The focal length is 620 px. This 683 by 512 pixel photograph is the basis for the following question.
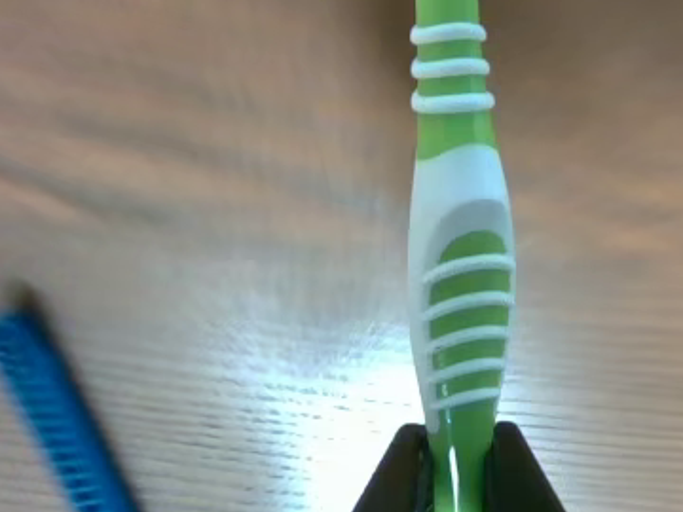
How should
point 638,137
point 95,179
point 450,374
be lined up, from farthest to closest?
1. point 95,179
2. point 638,137
3. point 450,374

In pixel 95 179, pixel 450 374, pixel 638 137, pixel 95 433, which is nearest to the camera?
pixel 450 374

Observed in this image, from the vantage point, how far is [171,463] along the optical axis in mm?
191

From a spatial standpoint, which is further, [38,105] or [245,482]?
[245,482]

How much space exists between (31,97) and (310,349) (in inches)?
3.75

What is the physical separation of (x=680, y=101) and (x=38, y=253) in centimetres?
17.3

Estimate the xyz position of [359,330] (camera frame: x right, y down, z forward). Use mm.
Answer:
(6, 21, 173)

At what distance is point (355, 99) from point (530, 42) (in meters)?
0.046

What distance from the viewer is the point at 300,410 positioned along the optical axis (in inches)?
7.16

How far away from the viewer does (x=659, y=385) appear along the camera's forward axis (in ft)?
0.549

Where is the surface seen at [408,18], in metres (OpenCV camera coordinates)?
(0.017, -0.059, 0.150)

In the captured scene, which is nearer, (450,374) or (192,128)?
(450,374)

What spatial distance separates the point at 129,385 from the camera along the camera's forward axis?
185 mm

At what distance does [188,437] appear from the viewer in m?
0.188

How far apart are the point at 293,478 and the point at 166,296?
0.213 ft

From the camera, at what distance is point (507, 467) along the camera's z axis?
64 millimetres

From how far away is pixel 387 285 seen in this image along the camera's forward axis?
0.169 meters

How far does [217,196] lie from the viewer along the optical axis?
16.7 cm

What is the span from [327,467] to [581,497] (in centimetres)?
7.7

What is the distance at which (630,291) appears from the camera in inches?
6.33

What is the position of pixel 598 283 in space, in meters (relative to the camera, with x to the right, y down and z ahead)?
(0.071, 0.008, 0.161)

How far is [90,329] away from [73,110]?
5.9 centimetres

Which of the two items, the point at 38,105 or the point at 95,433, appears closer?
the point at 38,105
